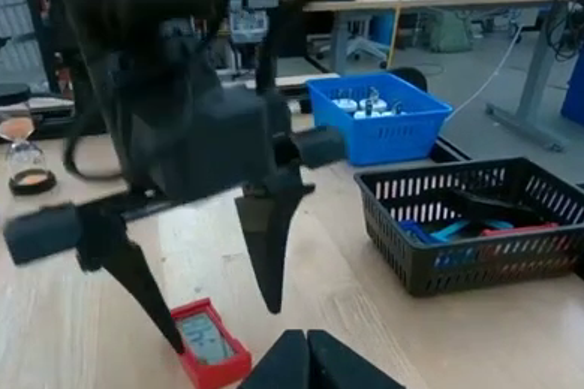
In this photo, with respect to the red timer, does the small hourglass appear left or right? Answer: left
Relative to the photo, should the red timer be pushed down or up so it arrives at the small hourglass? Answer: up
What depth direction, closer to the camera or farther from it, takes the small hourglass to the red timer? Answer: closer
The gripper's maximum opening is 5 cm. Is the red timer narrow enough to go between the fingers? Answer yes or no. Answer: yes
